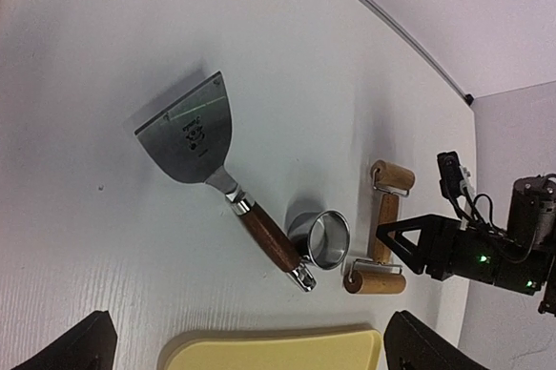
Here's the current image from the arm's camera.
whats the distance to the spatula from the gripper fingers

Close to 186 mm.

